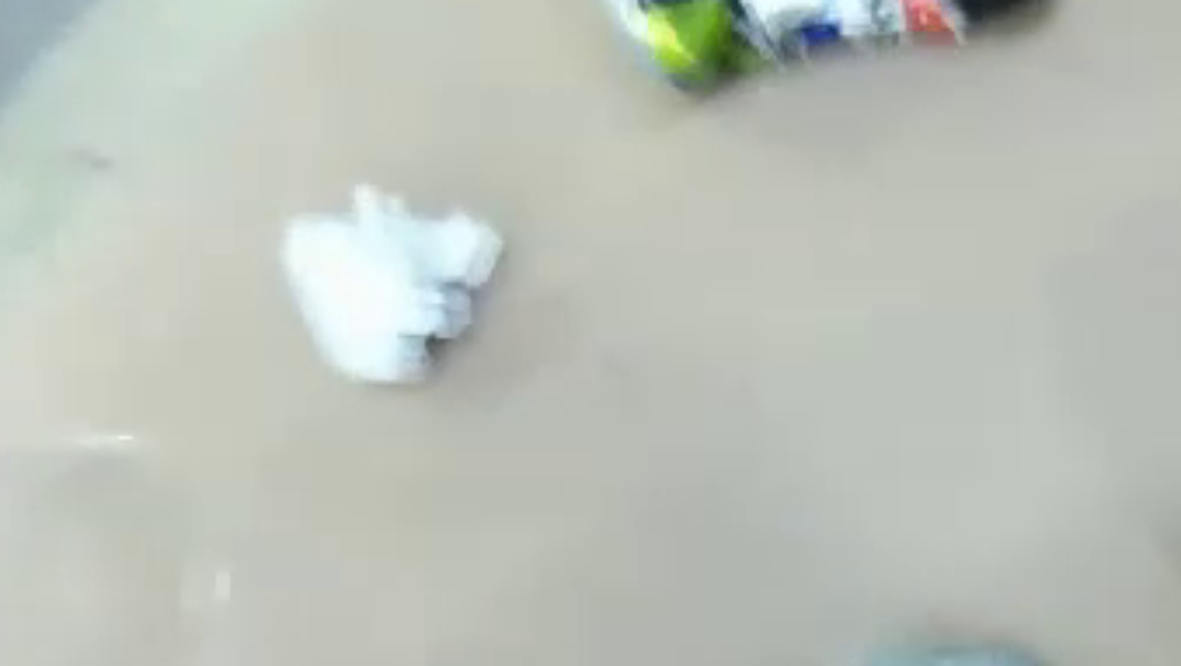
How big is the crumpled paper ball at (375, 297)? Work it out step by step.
True size ≈ 5.1 cm
Edges: (353, 377), (403, 202)
Size in pixels = √((403 − 353)² + (377 − 202)²) = 182 px
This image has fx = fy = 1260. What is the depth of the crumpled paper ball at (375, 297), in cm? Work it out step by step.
Depth = focal length × true size ÷ size in pixels = 1260 × 5.1 ÷ 182 = 35.3 cm
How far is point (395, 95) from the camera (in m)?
0.370
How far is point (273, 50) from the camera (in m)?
0.384
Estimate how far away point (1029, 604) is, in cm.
30.9
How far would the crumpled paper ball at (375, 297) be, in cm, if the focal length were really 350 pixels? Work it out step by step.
Depth = focal length × true size ÷ size in pixels = 350 × 5.1 ÷ 182 = 9.8 cm
